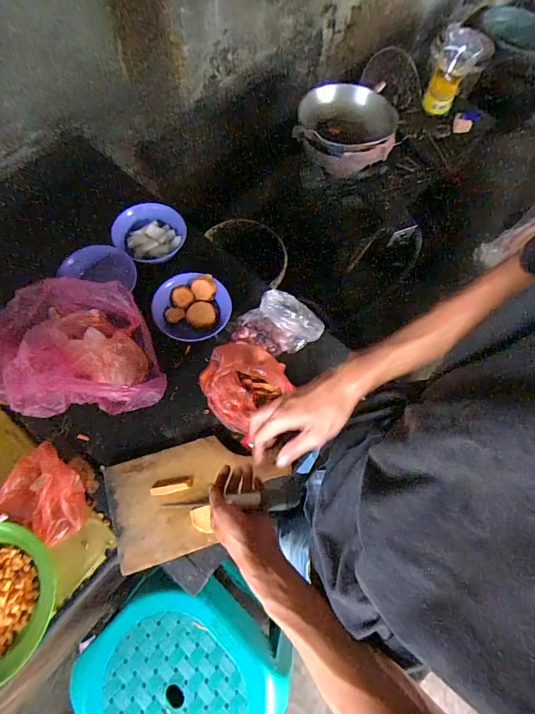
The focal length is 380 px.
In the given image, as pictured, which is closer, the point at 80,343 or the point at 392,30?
the point at 80,343

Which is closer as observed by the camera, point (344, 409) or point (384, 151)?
point (344, 409)

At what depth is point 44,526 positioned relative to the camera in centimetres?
59.6

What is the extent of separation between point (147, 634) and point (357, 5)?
1973 mm

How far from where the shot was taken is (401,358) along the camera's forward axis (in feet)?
1.342

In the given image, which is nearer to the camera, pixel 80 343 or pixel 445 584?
pixel 445 584

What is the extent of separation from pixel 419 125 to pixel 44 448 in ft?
4.854

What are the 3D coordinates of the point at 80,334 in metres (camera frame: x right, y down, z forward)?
(-0.298, -0.036, 0.600)

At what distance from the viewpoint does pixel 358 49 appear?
1.663m

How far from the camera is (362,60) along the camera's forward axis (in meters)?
1.726

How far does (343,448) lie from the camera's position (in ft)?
1.526

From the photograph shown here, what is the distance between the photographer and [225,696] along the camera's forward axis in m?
0.615

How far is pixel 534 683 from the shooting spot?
0.179 metres

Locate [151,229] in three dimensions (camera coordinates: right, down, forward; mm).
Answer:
(-244, -270, 796)

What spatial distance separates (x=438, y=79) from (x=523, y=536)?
162.1cm

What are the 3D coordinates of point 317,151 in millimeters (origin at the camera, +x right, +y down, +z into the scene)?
(145, -594, 1089)

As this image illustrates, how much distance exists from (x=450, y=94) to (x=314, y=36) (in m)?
0.535

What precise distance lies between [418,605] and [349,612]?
0.411ft

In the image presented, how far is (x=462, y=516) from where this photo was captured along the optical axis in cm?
25.3

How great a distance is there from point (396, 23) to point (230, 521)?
222.0 centimetres

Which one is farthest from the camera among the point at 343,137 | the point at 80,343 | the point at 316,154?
the point at 343,137

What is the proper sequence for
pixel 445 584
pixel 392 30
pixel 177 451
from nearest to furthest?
pixel 445 584, pixel 177 451, pixel 392 30

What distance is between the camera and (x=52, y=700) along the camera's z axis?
1.153 m
